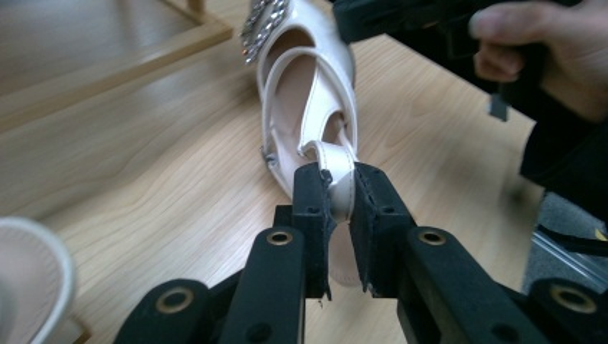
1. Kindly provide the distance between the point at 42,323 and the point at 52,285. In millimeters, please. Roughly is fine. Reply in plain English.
Around 10 millimetres, point to point.
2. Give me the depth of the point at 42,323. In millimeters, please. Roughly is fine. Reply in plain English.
The depth is 90 millimetres.
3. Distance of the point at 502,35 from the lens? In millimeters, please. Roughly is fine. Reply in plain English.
About 157 millimetres from the camera.
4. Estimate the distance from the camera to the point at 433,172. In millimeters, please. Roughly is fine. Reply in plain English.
Roughly 262 millimetres from the viewpoint.
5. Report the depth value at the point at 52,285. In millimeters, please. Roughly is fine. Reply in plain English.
95 millimetres.
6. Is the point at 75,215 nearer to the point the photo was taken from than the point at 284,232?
No
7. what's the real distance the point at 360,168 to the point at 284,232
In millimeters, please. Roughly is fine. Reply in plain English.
Looks like 42 millimetres.
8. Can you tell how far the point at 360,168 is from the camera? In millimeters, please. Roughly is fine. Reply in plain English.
The camera is 104 millimetres from the point at 360,168.
